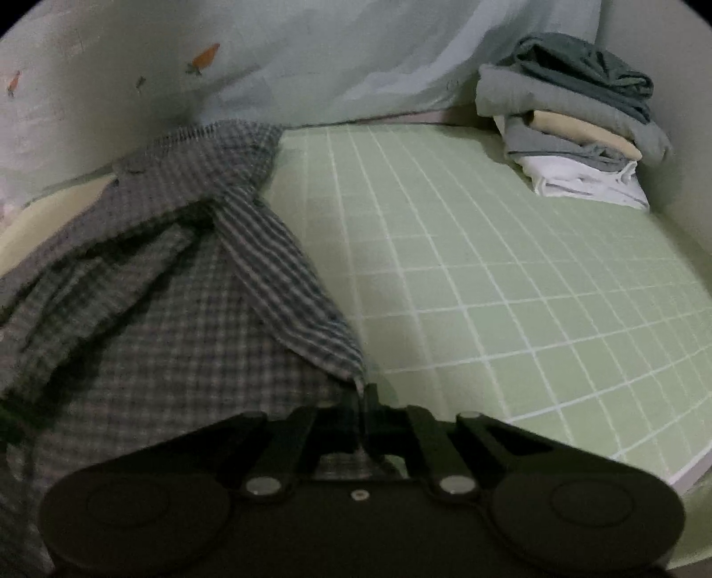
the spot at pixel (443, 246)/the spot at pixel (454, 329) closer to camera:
The spot at pixel (454, 329).
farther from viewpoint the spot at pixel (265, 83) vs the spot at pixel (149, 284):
The spot at pixel (265, 83).
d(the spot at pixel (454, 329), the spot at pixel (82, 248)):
13.5 in.
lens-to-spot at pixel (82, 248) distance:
9.1 in.
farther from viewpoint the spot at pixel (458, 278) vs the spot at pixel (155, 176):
The spot at pixel (155, 176).
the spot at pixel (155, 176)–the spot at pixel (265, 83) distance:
9.7 in.
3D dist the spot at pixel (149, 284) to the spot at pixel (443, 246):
10.3 in.
